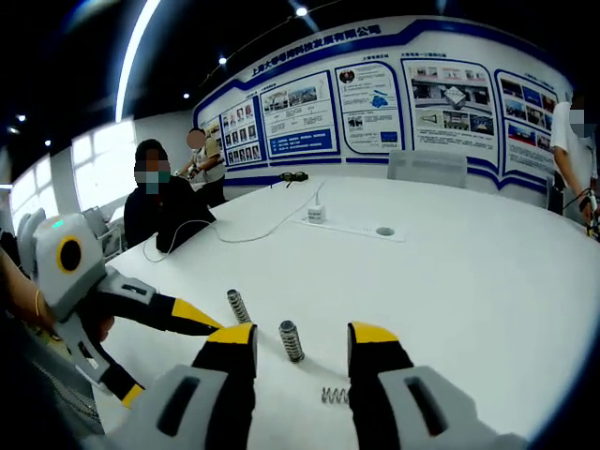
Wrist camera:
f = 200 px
- Give me the depth of pixel column 189, row 262. I need it in centimeters.
= 37.9
- How far apart are the upright springs at pixel column 237, row 307 and pixel column 428, row 159 in real space, point to point (centimeters)?
= 98.5
- Determine the distance from the loose spring at pixel column 334, row 396 to pixel column 217, row 96. I need it in centimeters.
= 431.1
- Camera-to-loose spring at pixel column 334, row 396 range (centimeters)?
= 12.9
- Say whether the upright springs at pixel column 237, row 307 is located less than 11 centimetres from the camera that shot this. Answer yes or no.
= No
